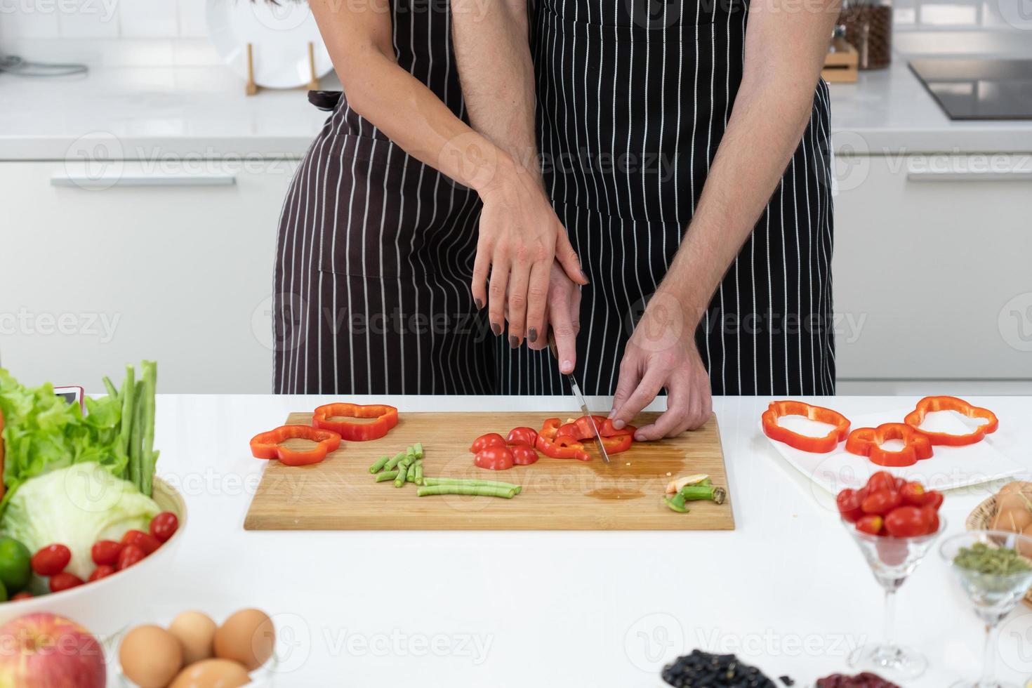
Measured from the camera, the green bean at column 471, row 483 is 1.44m away.
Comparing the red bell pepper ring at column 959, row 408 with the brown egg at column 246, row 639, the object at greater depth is the red bell pepper ring.
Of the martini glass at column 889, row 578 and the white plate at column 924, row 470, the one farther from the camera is the white plate.
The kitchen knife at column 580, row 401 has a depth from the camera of 1.58m.
